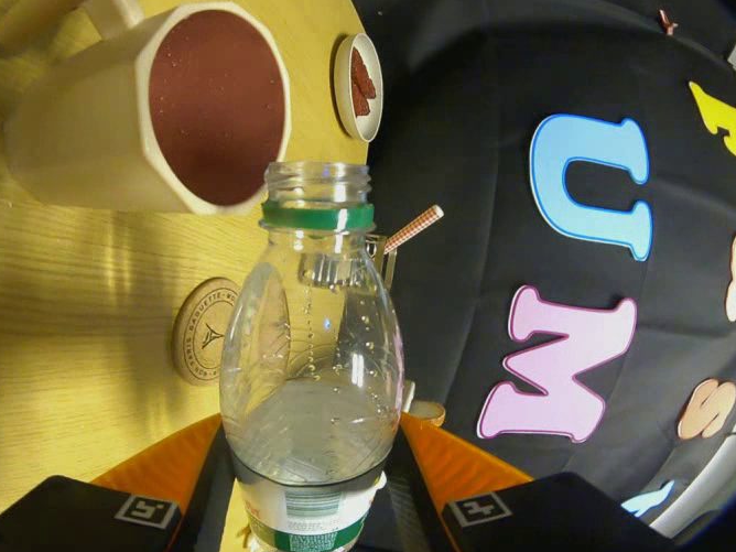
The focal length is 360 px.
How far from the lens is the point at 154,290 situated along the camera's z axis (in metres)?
0.194

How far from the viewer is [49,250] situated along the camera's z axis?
0.121 metres

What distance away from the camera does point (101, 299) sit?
0.155m

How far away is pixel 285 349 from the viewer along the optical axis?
0.311 feet

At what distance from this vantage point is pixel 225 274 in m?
0.261

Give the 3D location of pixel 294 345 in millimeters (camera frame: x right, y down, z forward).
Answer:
(-20, 22, 95)

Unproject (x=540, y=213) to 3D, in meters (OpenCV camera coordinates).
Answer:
(0.333, -0.133, 0.627)

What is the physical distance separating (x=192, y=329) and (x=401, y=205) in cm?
53.2

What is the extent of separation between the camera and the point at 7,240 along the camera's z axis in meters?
0.097

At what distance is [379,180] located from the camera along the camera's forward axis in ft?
2.263

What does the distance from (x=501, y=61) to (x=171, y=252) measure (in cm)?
81.4

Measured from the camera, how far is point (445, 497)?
0.081m

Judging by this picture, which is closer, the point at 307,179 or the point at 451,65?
the point at 307,179

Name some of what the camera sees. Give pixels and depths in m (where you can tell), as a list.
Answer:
- round coaster [202,331]: 0.231 m
- cream cup [151,115]

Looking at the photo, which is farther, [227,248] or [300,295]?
[227,248]

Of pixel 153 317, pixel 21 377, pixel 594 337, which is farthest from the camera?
pixel 594 337

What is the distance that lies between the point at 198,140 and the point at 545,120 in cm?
73.1

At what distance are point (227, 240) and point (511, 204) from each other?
550 millimetres
